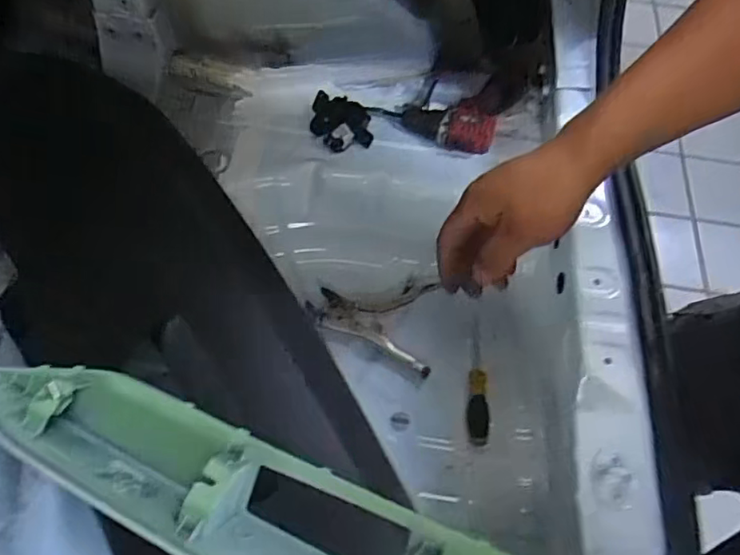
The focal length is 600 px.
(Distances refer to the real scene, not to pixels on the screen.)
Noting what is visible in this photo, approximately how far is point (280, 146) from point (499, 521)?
63.7cm

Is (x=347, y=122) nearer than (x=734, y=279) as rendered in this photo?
Yes

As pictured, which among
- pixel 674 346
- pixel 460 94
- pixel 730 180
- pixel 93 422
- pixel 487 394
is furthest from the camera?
pixel 730 180

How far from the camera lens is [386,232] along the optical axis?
3.226ft

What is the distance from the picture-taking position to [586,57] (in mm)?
855

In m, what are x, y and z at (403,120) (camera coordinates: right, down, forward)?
(0.053, -0.256, 0.972)

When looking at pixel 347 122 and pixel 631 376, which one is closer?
pixel 631 376

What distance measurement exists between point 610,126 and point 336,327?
58.0cm

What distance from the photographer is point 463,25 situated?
1.039 m

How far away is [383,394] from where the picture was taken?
0.923 metres

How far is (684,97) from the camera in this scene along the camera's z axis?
17.08 inches

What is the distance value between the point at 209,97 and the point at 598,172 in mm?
714

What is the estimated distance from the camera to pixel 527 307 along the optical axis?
0.958m

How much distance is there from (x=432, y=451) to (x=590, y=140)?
1.916ft

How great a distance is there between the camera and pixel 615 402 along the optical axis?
2.273 ft

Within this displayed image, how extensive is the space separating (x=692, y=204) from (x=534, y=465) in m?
1.128

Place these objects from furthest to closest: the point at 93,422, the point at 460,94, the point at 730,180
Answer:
the point at 730,180 → the point at 460,94 → the point at 93,422

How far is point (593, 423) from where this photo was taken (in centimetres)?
69.0

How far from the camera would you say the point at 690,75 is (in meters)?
0.428

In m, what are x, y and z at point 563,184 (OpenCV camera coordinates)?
(0.136, -0.067, 0.437)

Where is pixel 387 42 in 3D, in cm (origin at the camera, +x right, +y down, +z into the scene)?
(2.8, -39.0, 99.0)

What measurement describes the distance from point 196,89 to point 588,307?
68.6 cm
